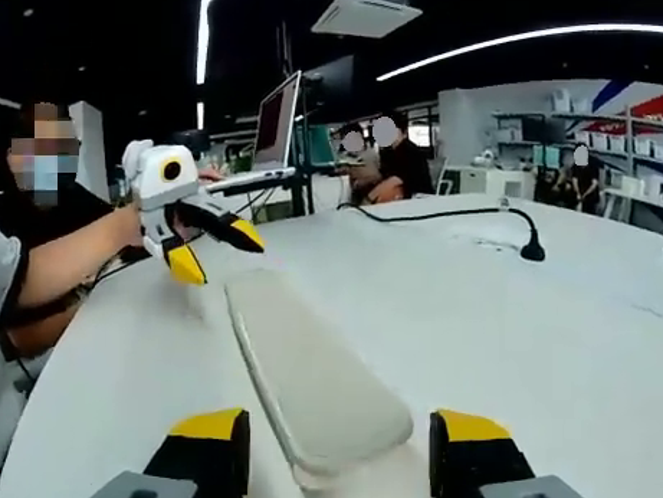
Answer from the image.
- farther from camera (pixel 529,256 vs pixel 568,101): pixel 568,101
- pixel 423,474 observed depth (mm): 107
- more remote of pixel 476,239 and pixel 541,252: pixel 476,239
- pixel 462,117 range from camera (mm): 4610
- pixel 475,107 depth from viewpoint (mm): 4396
